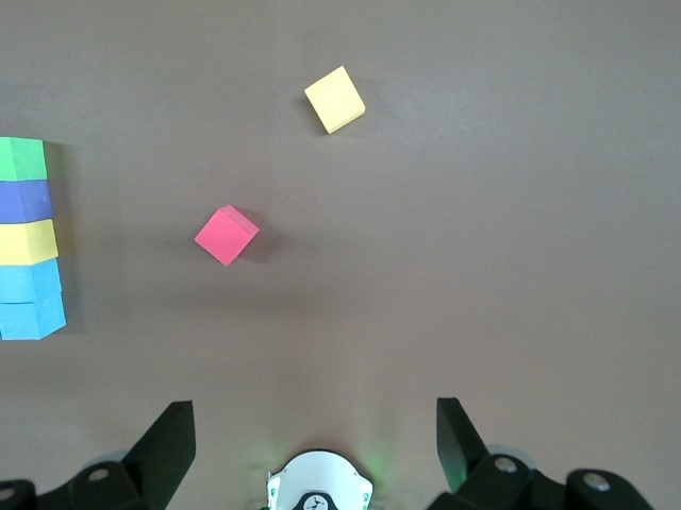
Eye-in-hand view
> Judging by depth only, is point (608, 27) nearer to the viewer than point (630, 329)? Reply YES or NO.
YES
> Judging by depth only, is point (416, 488) nearer to the viewer than point (548, 46)? Reply YES or NO.
NO
> Give me the range from the camera to point (415, 153). Use millimeters.
620 mm
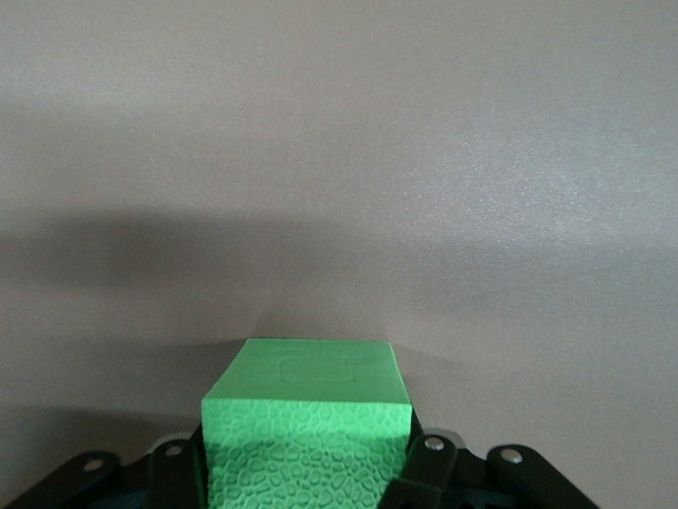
> Judging by depth only, is point (30, 294) nearer to the viewer than point (146, 467)? Reply YES or NO.
NO
> Give me the range from the camera to point (247, 305). Use millimeters.
172 mm
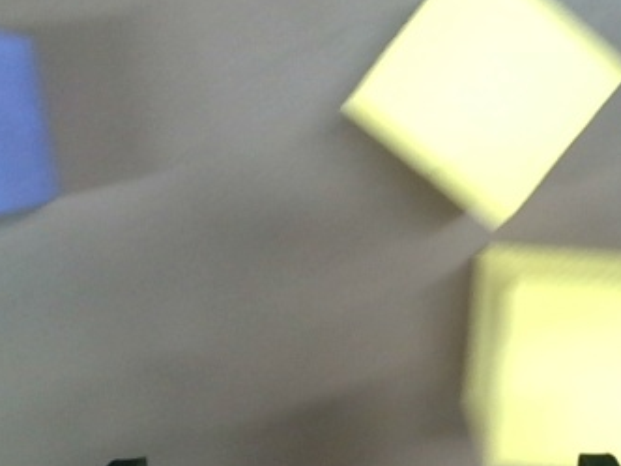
> Judging by depth only, is point (386, 92) nearer to the viewer than point (173, 111)? Reply YES or NO.
YES
> Give me the range from the camera to point (511, 360). Use millimeters.
226 mm
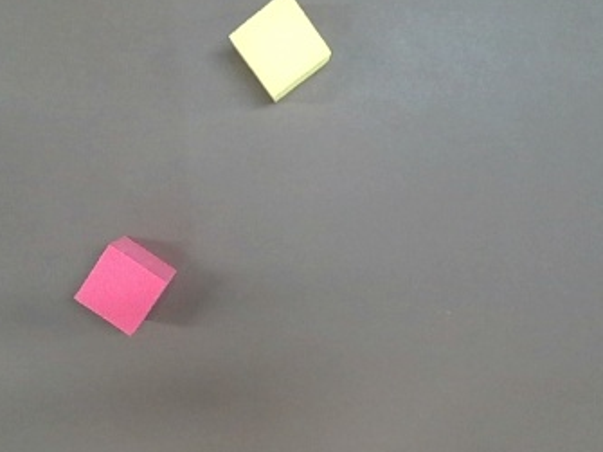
> Give me the range from the camera to point (450, 348). Use millimeters.
674 mm
